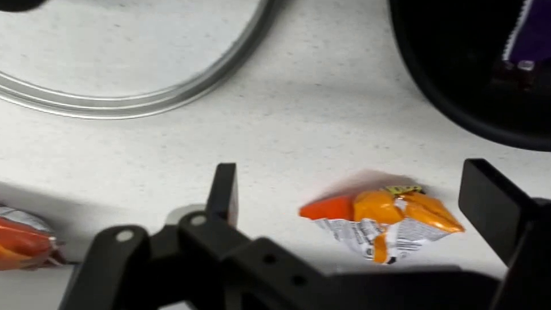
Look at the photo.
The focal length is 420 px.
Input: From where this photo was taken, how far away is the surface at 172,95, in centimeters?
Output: 31.1 centimeters
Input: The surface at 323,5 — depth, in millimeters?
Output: 267 millimeters
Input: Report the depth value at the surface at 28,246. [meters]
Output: 0.365 meters
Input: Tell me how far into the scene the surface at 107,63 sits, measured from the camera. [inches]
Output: 11.6 inches
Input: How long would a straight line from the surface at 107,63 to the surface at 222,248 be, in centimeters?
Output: 23.9 centimeters
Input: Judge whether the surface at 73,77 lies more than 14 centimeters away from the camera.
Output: Yes
